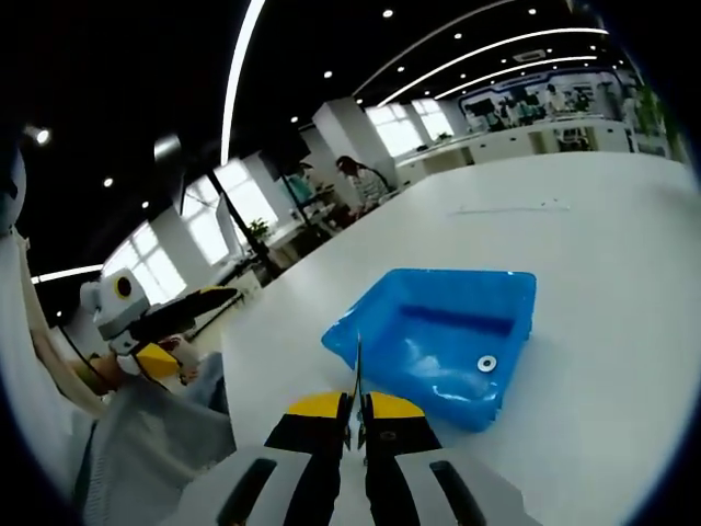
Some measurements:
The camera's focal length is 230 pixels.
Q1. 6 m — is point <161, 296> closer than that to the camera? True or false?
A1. True

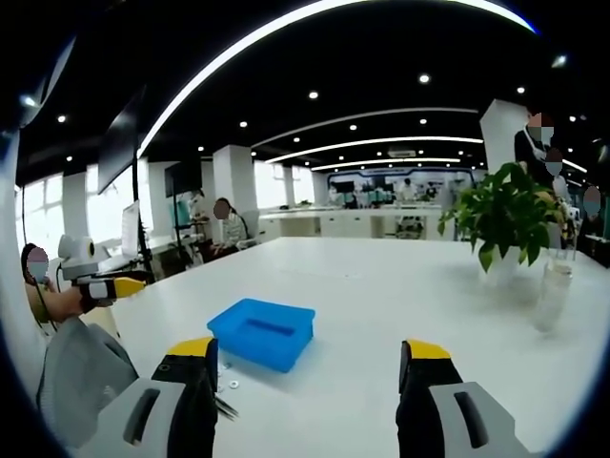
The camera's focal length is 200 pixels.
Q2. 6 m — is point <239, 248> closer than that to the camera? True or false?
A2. True

